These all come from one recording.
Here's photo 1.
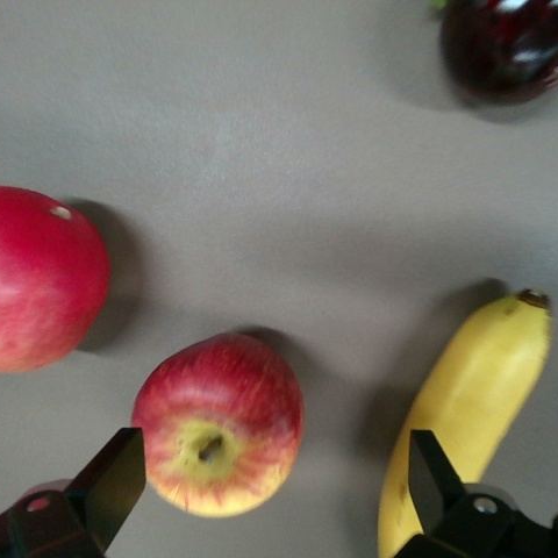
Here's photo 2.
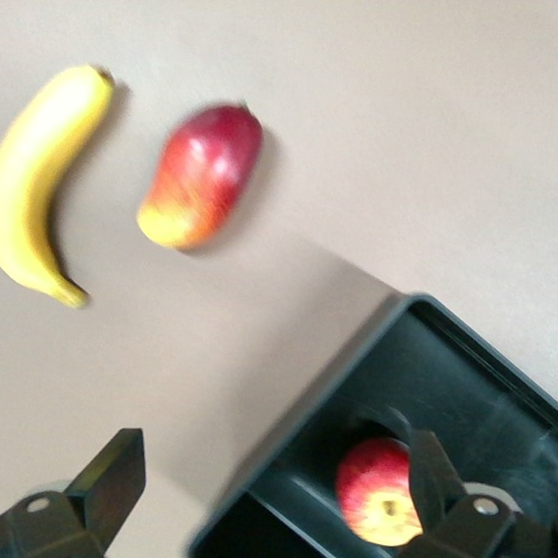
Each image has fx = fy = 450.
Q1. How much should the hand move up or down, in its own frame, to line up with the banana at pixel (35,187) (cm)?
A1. 12.2 cm up relative to the gripper axis.

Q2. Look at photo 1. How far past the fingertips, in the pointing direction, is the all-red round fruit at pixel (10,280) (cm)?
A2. About 0.6 cm, forward only.

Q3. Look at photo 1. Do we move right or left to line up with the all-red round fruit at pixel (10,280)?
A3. Left, as far as I can tell.

